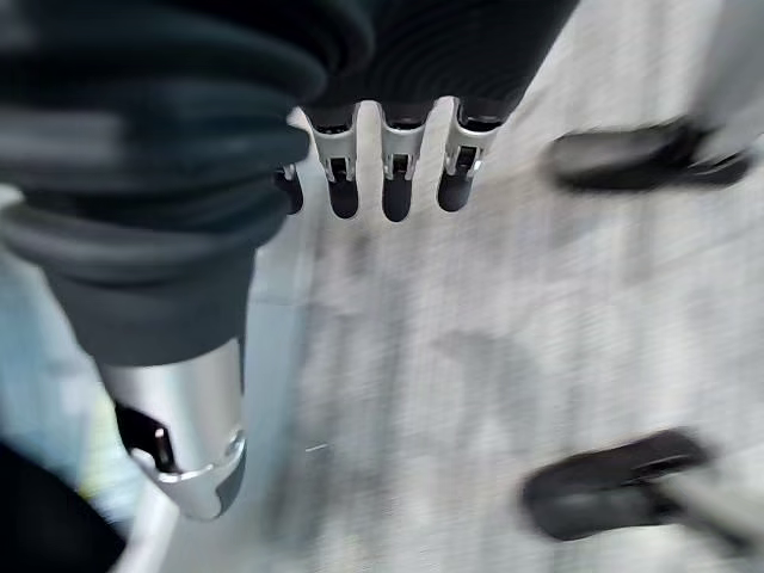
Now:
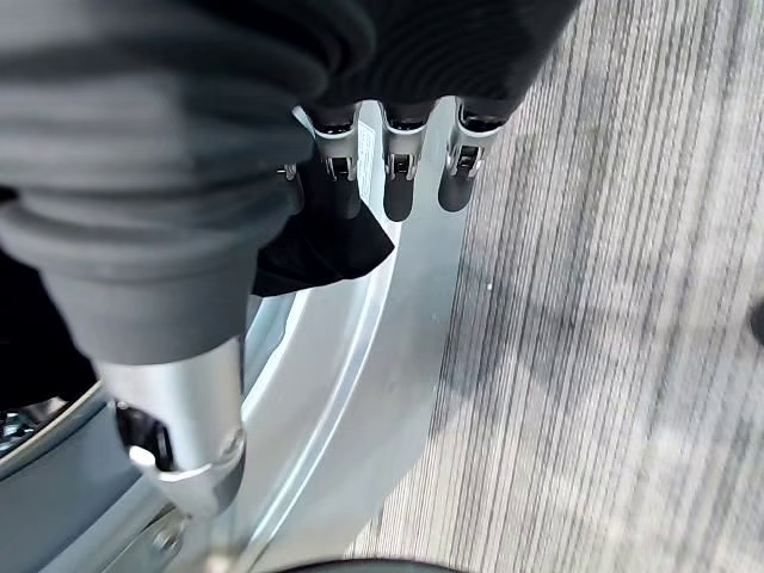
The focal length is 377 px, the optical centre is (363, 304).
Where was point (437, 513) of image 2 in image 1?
out of view
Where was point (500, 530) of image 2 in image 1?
out of view
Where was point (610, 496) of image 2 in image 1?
out of view
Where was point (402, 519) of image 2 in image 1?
out of view
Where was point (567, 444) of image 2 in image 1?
out of view
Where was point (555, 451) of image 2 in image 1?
out of view
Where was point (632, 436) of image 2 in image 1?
out of view
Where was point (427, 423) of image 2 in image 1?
out of view
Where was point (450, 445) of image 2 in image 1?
out of view
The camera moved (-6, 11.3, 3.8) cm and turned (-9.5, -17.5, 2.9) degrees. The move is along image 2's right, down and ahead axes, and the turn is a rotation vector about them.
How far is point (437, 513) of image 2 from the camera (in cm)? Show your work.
Same point in image 1: out of view, so can't triangulate
Depth by eye ~ 48.0 cm
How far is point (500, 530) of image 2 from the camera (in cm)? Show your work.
Same point in image 1: out of view, so can't triangulate
Depth by eye ~ 43.8 cm
